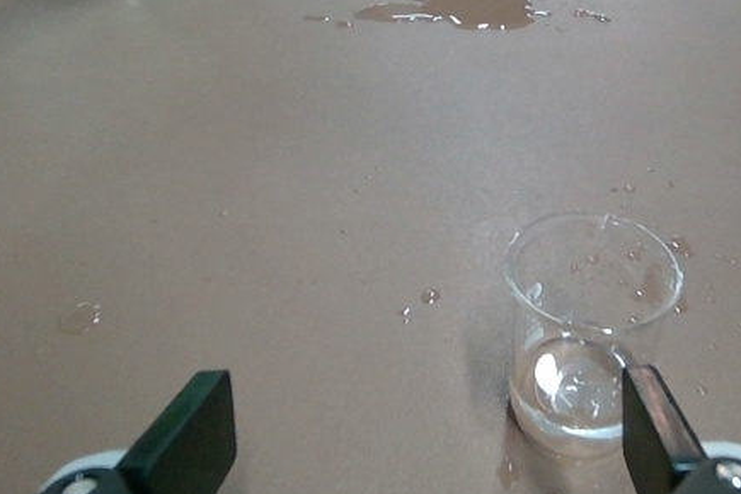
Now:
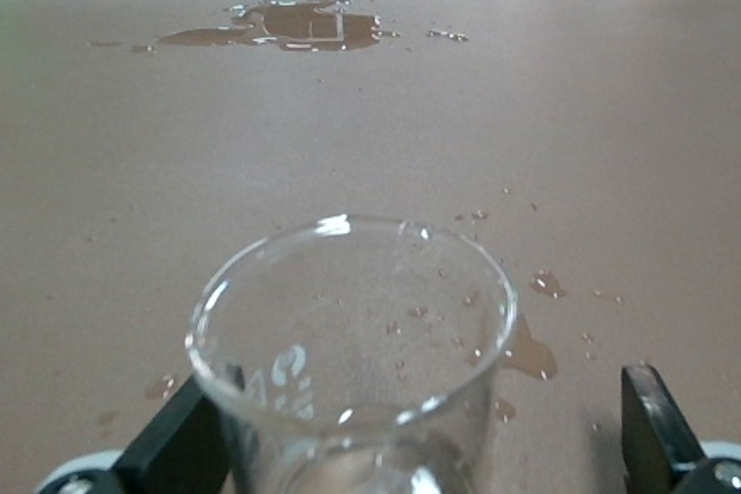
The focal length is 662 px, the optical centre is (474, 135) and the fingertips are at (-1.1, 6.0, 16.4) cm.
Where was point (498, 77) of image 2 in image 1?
[638, 61]
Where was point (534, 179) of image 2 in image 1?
[670, 161]
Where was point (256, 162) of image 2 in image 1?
[453, 137]
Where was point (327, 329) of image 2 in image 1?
[553, 277]
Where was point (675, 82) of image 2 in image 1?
out of view
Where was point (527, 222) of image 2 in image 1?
[665, 196]
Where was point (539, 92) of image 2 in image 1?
[674, 78]
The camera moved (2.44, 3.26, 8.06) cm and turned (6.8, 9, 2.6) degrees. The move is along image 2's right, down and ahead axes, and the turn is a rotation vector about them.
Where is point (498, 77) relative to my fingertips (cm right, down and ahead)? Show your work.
In image 1: (638, 61)
Lens distortion: small
Without the rotation = (638, 61) rotated by (-6.8, -9, -2.6) degrees = (529, 136)
Shift in y = 136 - 77 = 59 px
Pixels from centre = 136 - 135 = 1 px
Depth = (focal length * move down - pixels from centre * move ahead) / shift = (662 * 3.26 - 1 * 8.06) / 59 = (2158.12 - 8.06) / 59 = 2150.06 / 59 = 36.4 cm
Right of the camera = (x - centre x) * depth / focal length = (498 - 474) * 36.4 / 662 = 1.3 cm
Down from the camera = (y - centre y) * depth / focal length = (77 - 135) * 36.4 / 662 = -3.2 cm
Offset = (right, down, depth) - fingertips = (1.3, -3.2, 36.4) - (-1.1, 6.0, 16.4) = (2.4, -9.2, 20.0) cm
Between the fingers? no
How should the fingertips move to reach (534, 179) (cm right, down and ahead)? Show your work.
In image 1: (670, 161)
Lens distortion: small
Without the rotation = (670, 161) rotated by (-6.8, -9, -2.6) degrees = (565, 232)
Shift in y = 232 - 179 = 53 px
Pixels from centre = 232 - 135 = 97 px
Depth = (focal length * move down - pixels from centre * move ahead) / shift = (662 * 3.26 - 97 * 8.06) / 53 = (2158.12 - 781.82) / 53 = 1376.3 / 53 = 26.0 cm
Right of the camera = (x - centre x) * depth / focal length = (534 - 474) * 26.0 / 662 = 2.4 cm
Down from the camera = (y - centre y) * depth / focal length = (179 - 135) * 26.0 / 662 = 1.7 cm
Offset = (right, down, depth) - fingertips = (2.4, 1.7, 26.0) - (-1.1, 6.0, 16.4) = (3.5, -4.3, 9.6) cm
Between the fingers? no
